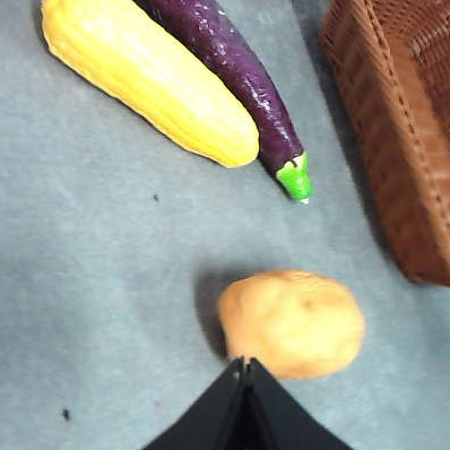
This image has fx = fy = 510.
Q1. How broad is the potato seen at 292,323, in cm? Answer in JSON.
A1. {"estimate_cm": 5.5}

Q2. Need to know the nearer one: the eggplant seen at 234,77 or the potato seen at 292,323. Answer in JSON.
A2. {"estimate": "potato"}

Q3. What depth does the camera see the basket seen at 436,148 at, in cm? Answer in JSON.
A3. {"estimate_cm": 51.4}

